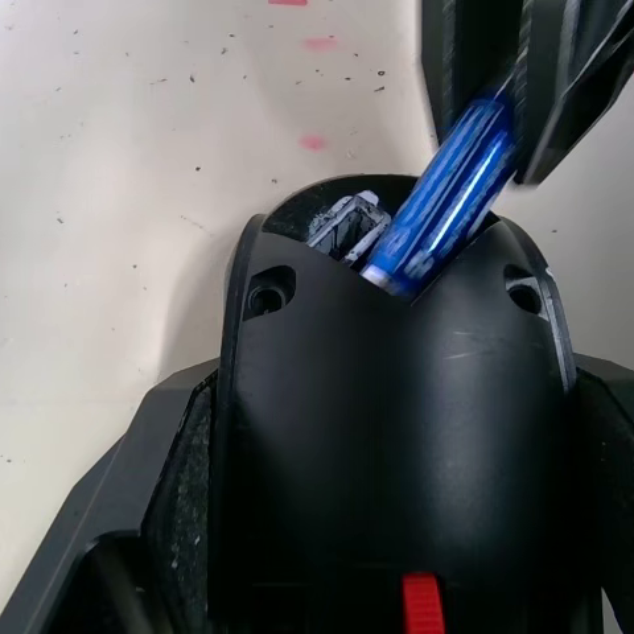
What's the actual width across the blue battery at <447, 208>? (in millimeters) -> 13 mm
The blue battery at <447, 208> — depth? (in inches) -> 3.4 in
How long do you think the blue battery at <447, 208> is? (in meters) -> 0.037 m
